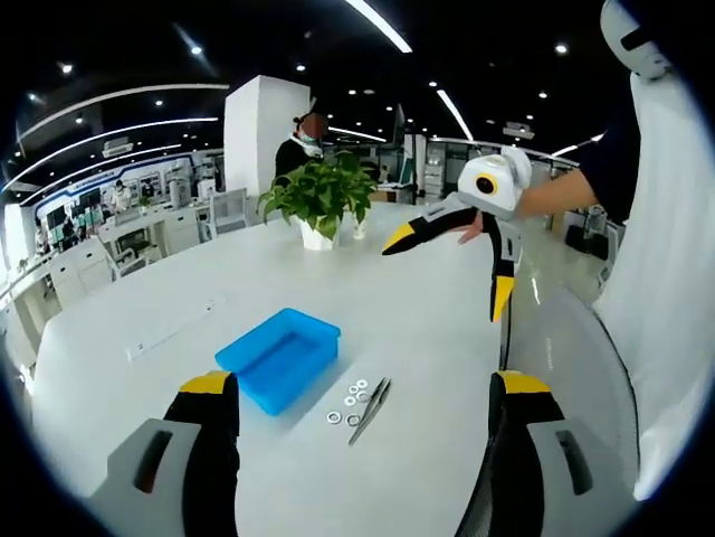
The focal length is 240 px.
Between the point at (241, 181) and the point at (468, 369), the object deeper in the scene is the point at (241, 181).
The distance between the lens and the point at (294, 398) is 27.8 centimeters.
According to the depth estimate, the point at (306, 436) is 22.8 centimeters from the camera.
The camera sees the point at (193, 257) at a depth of 75.9 centimeters.
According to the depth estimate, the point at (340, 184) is 68.7 centimeters from the camera.
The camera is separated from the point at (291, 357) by 35.4 centimeters.
